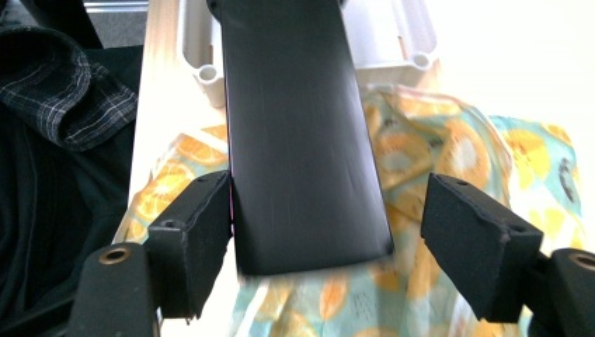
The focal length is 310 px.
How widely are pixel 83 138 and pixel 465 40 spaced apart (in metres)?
0.373

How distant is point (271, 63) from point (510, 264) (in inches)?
3.76

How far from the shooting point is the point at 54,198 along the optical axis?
25.9cm

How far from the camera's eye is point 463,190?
0.275 ft

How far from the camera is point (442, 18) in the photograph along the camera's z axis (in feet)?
0.978

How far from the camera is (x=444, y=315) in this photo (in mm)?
169

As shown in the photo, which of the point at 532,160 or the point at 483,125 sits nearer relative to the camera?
the point at 483,125

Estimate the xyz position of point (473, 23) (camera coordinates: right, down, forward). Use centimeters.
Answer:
(17.4, -14.3, 29.8)

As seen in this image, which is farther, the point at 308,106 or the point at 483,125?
the point at 483,125

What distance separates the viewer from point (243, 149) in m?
0.100

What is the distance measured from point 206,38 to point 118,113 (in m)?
0.112

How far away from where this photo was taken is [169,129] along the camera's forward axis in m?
0.242

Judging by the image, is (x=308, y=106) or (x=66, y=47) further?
(x=66, y=47)

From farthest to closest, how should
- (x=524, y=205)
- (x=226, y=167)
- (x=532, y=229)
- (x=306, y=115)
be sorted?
(x=226, y=167) > (x=524, y=205) > (x=306, y=115) > (x=532, y=229)

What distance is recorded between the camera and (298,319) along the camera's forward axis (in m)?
0.196

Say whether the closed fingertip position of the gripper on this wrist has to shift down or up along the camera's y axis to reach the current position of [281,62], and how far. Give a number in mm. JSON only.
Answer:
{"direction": "up", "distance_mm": 46}

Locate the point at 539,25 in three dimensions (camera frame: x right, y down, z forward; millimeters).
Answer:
(239, -141, 299)

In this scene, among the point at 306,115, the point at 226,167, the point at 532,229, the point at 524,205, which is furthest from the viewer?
the point at 226,167

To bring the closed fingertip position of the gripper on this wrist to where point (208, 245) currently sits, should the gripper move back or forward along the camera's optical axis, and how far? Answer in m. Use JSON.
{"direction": "back", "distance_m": 0.034}

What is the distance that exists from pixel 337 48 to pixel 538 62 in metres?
0.273

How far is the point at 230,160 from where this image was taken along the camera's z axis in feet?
0.325

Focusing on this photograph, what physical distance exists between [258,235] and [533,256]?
68 mm

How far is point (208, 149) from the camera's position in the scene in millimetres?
216

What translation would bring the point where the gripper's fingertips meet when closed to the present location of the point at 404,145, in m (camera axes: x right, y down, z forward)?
(0.065, -0.022, 0.096)

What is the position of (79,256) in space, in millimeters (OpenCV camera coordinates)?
(-187, 75, 259)

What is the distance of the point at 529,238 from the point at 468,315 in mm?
130

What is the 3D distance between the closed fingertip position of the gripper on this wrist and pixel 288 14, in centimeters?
7.2
